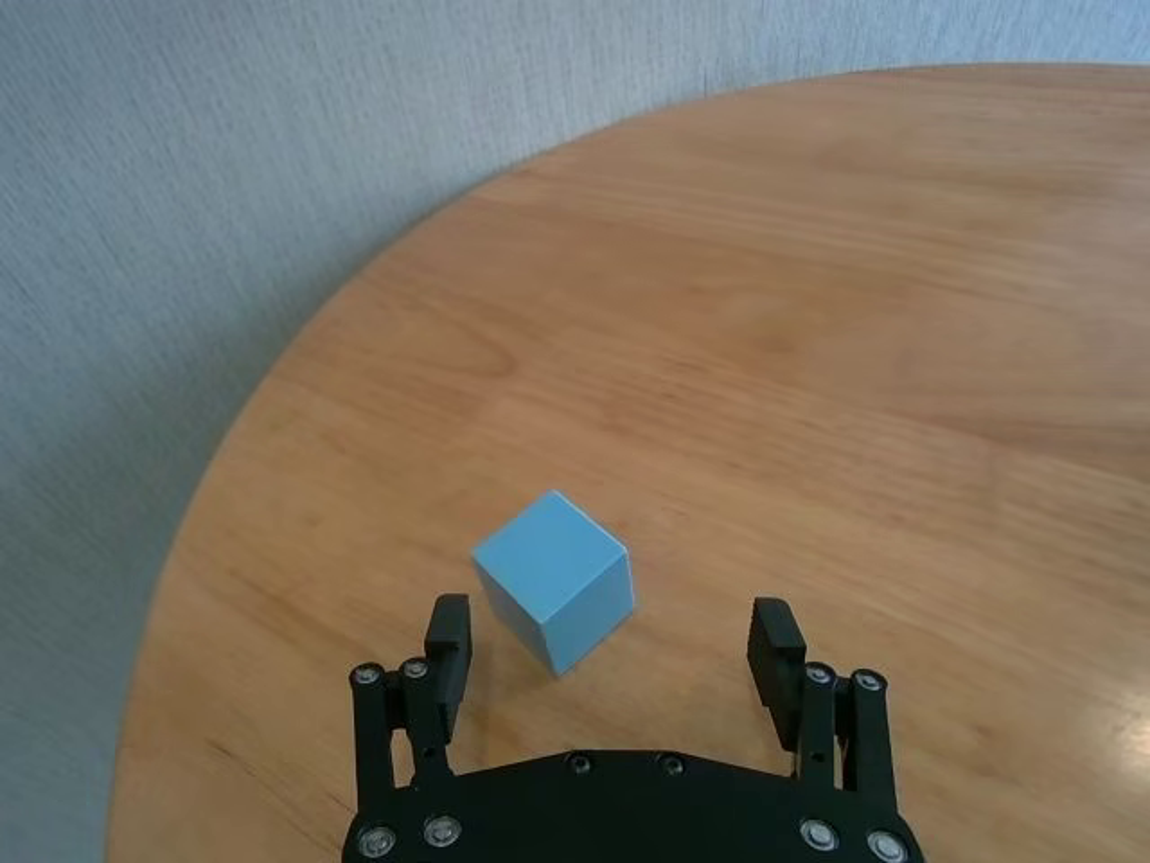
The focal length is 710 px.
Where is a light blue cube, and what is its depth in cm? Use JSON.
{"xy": [552, 570], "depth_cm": 17.7}
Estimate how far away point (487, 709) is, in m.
0.186
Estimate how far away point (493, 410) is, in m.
0.264
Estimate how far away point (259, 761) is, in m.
0.184
